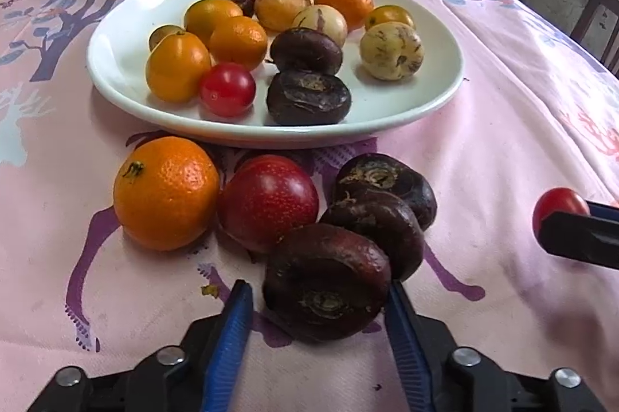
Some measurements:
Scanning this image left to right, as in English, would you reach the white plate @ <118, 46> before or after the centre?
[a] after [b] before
b
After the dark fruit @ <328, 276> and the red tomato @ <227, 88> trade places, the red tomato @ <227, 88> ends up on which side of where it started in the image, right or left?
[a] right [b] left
a
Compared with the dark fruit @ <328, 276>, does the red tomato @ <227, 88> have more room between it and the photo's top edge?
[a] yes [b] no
b
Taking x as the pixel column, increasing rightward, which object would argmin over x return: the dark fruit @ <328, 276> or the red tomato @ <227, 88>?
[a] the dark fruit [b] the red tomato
b
